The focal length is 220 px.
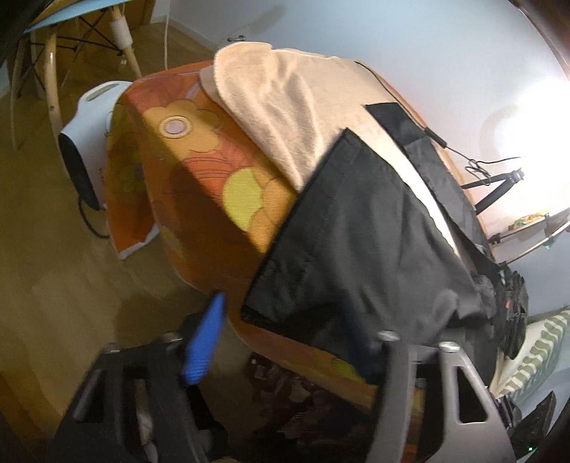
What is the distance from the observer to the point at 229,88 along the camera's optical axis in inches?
5.05

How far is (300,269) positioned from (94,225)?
474mm

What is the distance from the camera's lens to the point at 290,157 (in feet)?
0.431

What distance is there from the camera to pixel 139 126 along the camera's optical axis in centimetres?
11.4

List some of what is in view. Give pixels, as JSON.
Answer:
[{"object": "white appliance", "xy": [89, 142]}]

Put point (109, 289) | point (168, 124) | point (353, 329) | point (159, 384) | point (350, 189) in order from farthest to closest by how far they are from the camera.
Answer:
1. point (109, 289)
2. point (350, 189)
3. point (168, 124)
4. point (353, 329)
5. point (159, 384)

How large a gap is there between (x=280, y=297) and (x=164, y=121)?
0.419ft

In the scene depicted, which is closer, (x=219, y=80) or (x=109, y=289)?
(x=219, y=80)

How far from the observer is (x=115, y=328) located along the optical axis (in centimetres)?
31.7

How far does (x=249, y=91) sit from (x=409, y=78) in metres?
0.537

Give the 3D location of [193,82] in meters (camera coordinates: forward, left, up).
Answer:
(0.135, 0.072, 0.125)

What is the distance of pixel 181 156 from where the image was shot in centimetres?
10.9

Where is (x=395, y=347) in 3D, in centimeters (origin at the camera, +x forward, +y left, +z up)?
(6.4, -4.0, -3.9)

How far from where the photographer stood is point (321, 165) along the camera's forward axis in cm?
14.1

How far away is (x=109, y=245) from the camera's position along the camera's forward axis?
356 mm

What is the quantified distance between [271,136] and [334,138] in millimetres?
62

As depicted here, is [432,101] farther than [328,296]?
Yes

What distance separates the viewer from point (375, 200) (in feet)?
0.483
